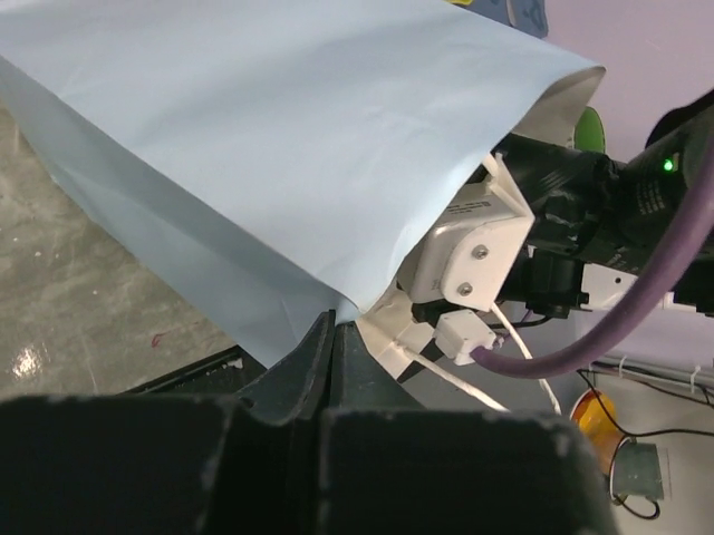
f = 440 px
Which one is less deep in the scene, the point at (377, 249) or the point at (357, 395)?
the point at (357, 395)
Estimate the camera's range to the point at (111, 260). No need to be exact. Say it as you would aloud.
three hundred twenty-nine millimetres
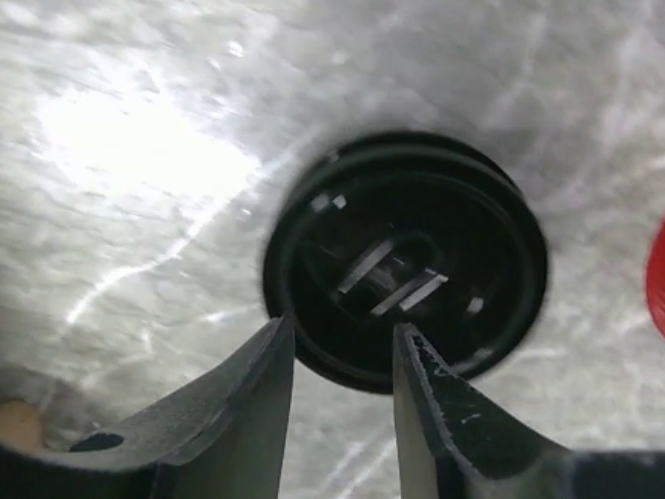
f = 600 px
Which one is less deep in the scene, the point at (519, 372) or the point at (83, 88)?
the point at (83, 88)
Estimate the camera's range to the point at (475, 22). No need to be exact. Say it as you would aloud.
one hundred eighty-five millimetres
